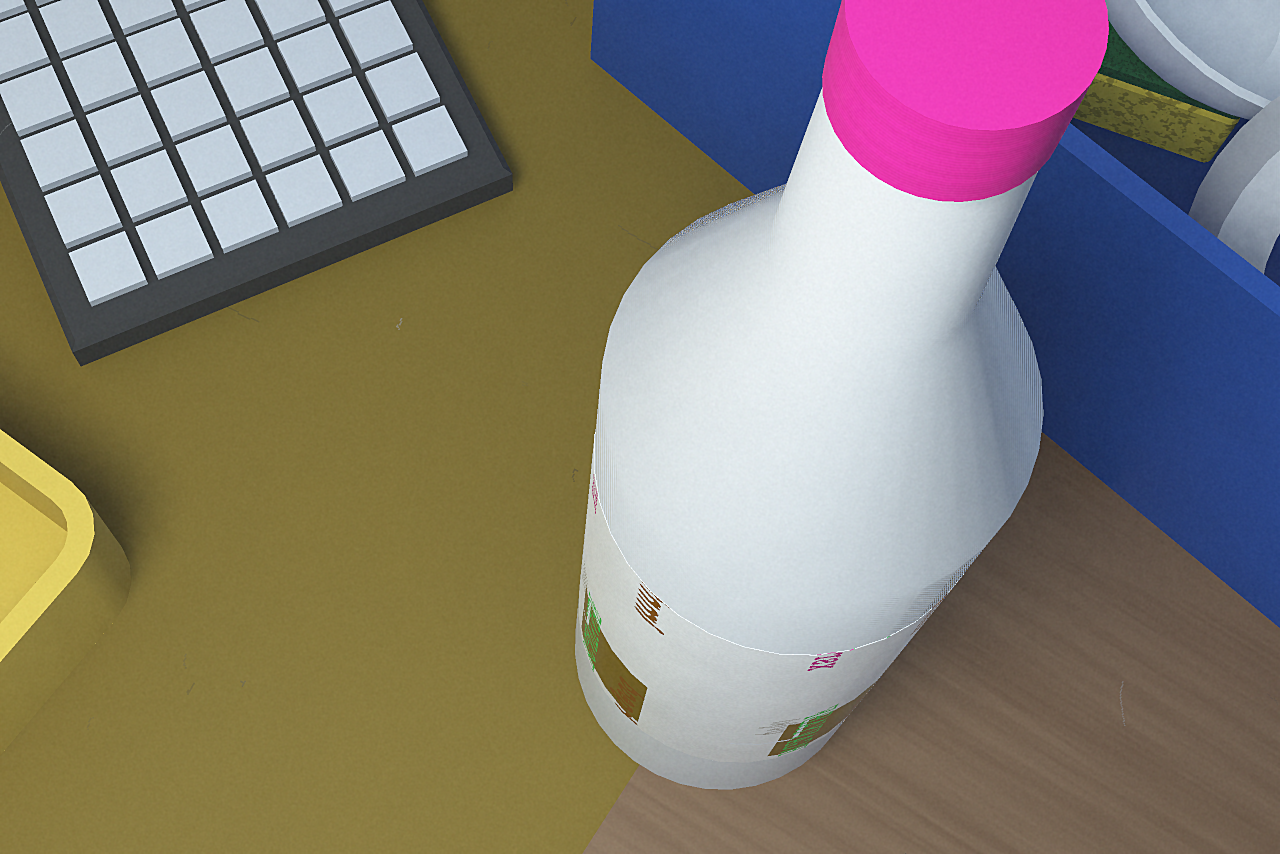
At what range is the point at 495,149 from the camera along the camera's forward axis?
0.523 m

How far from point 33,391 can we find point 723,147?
20.4 centimetres

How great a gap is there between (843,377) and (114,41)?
334mm

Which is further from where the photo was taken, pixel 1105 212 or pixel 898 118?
pixel 1105 212

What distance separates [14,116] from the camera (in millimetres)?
514

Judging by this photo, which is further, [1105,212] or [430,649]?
[430,649]

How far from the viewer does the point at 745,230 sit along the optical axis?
0.278 metres

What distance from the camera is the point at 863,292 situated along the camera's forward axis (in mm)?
244

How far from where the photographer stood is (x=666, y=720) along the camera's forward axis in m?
0.416

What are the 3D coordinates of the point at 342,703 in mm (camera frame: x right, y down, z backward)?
(-77, 72, -479)

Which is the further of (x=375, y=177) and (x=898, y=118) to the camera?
(x=375, y=177)

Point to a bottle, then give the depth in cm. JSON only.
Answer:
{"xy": [824, 395], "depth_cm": 26.8}

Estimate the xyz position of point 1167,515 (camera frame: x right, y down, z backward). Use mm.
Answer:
(143, 24, -499)

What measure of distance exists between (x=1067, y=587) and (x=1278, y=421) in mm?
91

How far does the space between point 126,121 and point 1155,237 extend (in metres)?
0.282

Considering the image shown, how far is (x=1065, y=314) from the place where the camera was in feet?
1.514

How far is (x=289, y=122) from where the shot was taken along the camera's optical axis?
1.699ft

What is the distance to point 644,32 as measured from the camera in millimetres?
513
